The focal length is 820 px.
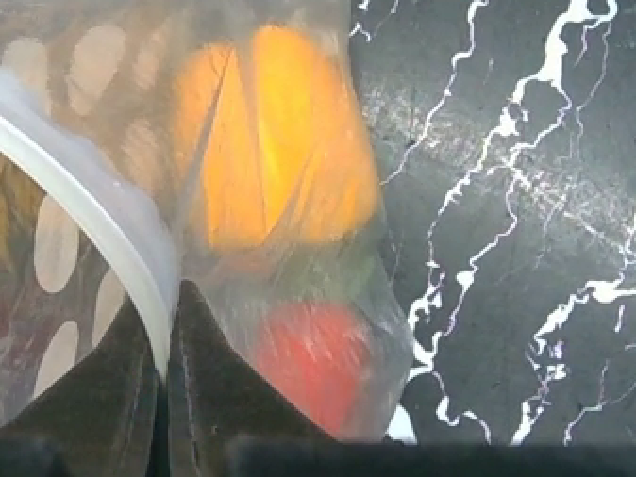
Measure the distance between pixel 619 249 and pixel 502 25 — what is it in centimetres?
10.8

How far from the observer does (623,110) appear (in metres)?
0.370

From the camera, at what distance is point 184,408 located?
9.0cm

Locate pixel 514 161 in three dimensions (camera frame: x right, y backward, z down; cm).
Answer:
(8.3, -37.3, -3.4)

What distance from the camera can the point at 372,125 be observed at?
1.239 feet

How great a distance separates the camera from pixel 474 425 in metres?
0.375

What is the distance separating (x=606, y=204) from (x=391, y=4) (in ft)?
0.414

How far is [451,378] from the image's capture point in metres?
0.376

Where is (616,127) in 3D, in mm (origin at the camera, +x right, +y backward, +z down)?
(124, -370, -48)

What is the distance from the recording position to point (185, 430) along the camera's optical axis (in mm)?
84

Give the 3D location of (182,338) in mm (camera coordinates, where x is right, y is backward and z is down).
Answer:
(-19, -115, 14)

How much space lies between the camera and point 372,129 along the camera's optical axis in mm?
378

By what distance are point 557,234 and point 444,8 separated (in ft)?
0.362

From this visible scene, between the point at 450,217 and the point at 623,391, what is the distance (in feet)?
0.328

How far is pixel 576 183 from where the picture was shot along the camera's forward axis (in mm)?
371

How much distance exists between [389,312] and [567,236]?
81 mm

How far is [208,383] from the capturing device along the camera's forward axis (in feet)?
0.320
